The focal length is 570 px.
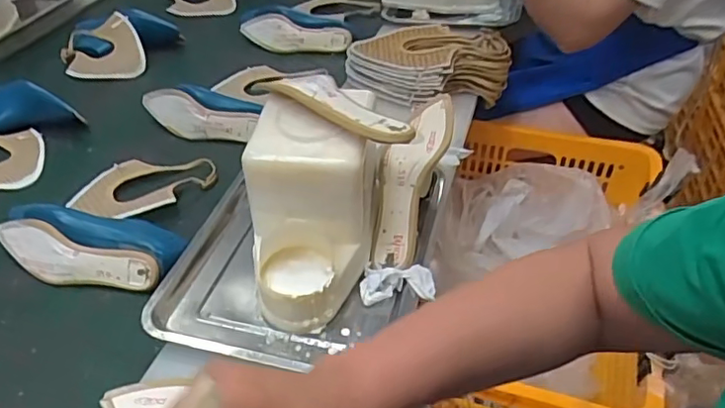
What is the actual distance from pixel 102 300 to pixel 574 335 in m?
0.605

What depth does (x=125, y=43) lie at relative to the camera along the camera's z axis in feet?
4.489

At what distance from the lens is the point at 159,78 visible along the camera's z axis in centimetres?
129.9

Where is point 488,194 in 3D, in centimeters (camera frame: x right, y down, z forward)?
(26.1, -1.6, 125.9)

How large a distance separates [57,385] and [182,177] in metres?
0.420

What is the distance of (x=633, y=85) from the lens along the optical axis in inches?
45.27

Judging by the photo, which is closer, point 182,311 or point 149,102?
point 182,311

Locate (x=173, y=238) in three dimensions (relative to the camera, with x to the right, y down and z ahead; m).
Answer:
(-0.272, 0.049, 0.794)

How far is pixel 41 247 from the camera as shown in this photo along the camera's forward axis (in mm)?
757

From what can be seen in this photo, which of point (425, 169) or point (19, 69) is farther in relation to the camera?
point (19, 69)

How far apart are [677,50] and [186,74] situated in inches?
39.80

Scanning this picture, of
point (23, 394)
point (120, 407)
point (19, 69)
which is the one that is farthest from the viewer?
point (19, 69)

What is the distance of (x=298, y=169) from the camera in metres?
0.599

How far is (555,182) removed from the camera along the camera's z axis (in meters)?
1.185

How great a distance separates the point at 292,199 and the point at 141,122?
0.620 metres

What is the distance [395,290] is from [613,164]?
68.1cm

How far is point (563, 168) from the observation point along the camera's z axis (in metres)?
1.172

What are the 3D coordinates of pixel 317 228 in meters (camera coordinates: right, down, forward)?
(-0.054, 0.028, 0.641)

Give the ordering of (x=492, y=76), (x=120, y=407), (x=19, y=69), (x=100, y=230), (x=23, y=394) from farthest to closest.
1. (x=19, y=69)
2. (x=492, y=76)
3. (x=100, y=230)
4. (x=23, y=394)
5. (x=120, y=407)

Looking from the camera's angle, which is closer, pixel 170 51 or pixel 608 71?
pixel 608 71

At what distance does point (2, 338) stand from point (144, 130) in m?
0.510

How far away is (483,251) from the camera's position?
1.093 m

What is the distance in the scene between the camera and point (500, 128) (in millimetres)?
1199
